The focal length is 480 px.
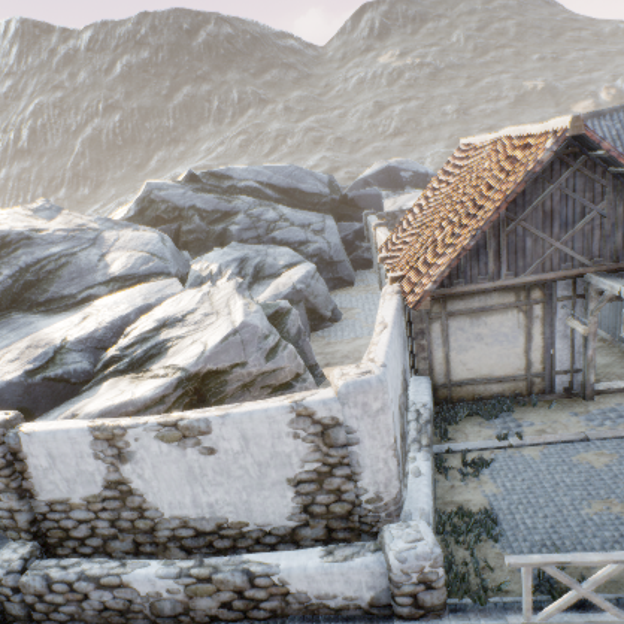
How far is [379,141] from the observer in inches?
2892

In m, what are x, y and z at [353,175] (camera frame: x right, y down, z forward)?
(4.61, -16.07, 59.40)

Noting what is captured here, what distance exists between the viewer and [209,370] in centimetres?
1057

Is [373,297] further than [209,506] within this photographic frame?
Yes

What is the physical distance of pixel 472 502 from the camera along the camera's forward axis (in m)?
8.63

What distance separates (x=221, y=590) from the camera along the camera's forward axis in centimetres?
657

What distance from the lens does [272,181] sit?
2996 centimetres

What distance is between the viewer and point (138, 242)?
66.6ft

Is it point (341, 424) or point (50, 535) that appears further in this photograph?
point (50, 535)

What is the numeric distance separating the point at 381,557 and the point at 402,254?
30.2 feet

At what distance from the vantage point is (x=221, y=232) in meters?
25.8

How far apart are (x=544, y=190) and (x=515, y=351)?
354cm

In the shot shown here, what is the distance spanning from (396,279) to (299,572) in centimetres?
790

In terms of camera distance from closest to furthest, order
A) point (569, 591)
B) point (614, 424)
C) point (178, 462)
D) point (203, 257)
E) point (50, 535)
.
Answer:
point (569, 591), point (178, 462), point (50, 535), point (614, 424), point (203, 257)

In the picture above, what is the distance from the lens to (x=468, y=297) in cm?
1114

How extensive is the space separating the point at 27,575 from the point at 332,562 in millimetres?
4788

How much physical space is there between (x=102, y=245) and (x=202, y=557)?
15.8 metres

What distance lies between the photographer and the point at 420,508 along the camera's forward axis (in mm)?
7230

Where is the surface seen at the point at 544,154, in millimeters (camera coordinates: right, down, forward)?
(4161, -2812, 9425)

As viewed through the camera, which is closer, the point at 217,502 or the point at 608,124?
the point at 217,502

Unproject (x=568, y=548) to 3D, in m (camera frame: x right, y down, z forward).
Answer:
(3.85, 3.62, 7.39)

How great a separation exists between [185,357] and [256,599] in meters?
5.85

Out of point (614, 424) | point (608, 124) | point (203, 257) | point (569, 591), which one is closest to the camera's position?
point (569, 591)
